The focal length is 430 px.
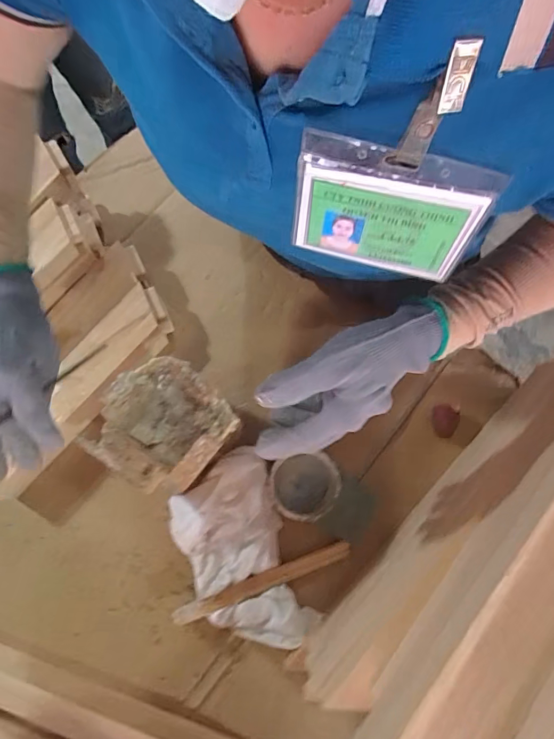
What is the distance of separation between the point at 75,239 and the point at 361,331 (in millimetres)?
413

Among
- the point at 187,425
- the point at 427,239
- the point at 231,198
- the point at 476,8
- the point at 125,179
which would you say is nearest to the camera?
the point at 476,8

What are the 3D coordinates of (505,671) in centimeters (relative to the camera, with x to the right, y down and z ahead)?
(14.7, 19.4, 27.4)

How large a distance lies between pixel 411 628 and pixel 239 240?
524 millimetres

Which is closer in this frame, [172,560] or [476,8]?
[476,8]

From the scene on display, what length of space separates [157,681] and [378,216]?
1.798 feet

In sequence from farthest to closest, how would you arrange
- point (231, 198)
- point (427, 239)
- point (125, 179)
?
point (125, 179), point (231, 198), point (427, 239)

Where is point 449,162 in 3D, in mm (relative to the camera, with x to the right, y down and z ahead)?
(80, -96, 198)

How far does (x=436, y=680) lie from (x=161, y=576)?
1.131ft

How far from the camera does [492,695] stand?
26.9 centimetres

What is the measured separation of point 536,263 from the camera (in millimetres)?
308

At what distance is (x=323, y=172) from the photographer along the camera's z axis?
0.221 metres

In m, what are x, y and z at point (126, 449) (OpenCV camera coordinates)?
(-0.144, 0.076, 0.407)

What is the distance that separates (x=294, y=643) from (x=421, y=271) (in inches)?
17.74

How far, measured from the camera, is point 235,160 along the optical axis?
0.267 m

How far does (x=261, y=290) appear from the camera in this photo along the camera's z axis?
2.033ft

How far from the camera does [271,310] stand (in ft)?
2.007

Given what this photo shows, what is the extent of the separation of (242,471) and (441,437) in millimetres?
270

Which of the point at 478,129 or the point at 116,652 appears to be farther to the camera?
the point at 116,652

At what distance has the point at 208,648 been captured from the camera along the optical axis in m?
0.503

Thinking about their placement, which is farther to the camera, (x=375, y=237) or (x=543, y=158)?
(x=375, y=237)

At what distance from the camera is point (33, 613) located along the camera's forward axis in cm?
50.0

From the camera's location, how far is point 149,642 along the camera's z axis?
0.501 meters
